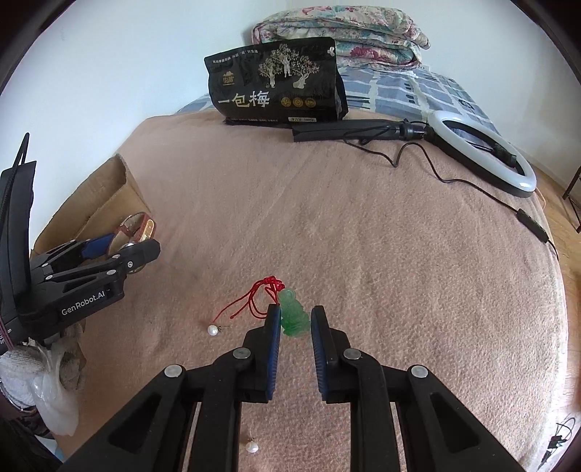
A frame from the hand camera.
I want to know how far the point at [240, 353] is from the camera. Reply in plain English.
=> The range from the camera to the point at [240, 353] is 73 millimetres.
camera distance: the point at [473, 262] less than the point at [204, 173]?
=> Yes.
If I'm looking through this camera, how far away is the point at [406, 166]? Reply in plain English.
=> The z-distance from the camera to the point at [406, 166] is 250 millimetres.
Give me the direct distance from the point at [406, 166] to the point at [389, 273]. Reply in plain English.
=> From the point at [406, 166] to the point at [389, 273] it is 165 millimetres.
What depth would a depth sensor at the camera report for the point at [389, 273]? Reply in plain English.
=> The point at [389, 273] lies at roughly 174 millimetres from the camera.
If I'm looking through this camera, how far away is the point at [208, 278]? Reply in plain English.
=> The picture puts the point at [208, 278] at a depth of 191 millimetres.
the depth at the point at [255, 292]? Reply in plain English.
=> The camera depth at the point at [255, 292] is 178 millimetres.
